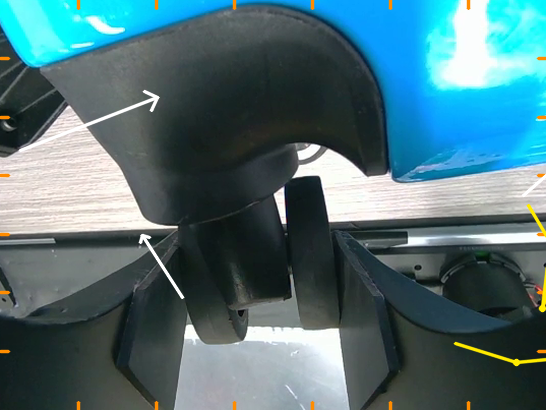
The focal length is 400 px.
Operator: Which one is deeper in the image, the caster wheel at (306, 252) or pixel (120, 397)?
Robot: It would be the caster wheel at (306, 252).
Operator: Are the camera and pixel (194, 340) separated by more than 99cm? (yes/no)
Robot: No.
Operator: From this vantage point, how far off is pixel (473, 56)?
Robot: The depth is 6.3cm.
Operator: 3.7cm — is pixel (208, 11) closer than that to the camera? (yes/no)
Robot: No.
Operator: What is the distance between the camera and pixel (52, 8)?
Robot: About 6.5cm from the camera.
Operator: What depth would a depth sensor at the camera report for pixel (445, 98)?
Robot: It's roughly 6.7cm from the lens.
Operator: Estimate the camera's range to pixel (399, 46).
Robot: 6.4cm or so.
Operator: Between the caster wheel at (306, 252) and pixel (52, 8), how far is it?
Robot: About 8.4cm apart.
